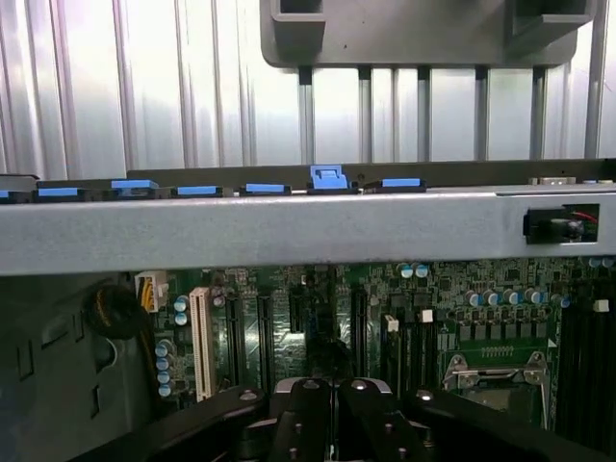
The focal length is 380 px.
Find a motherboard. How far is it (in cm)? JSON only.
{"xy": [469, 329], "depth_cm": 24.6}
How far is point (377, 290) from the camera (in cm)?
24.9
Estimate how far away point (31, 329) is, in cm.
14.7
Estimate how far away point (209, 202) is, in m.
0.091
